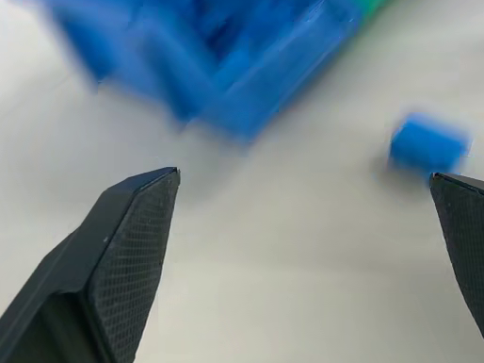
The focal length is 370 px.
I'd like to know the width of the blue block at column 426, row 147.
Roughly 3.1 cm.
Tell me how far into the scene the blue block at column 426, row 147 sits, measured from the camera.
Somewhere near 17.1 cm.
